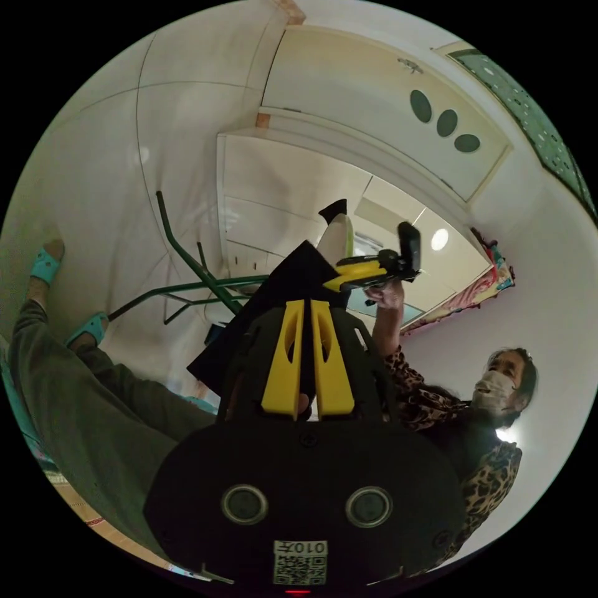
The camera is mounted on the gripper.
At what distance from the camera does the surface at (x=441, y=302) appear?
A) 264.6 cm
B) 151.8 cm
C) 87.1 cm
B

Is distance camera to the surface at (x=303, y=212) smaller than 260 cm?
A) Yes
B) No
A

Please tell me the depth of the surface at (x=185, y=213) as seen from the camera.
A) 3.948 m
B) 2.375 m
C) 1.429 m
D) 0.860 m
D

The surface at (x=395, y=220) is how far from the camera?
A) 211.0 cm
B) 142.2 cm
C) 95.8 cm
C

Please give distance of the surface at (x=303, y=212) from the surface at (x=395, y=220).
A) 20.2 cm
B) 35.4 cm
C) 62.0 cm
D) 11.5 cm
C

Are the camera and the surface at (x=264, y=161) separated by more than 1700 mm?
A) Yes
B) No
B

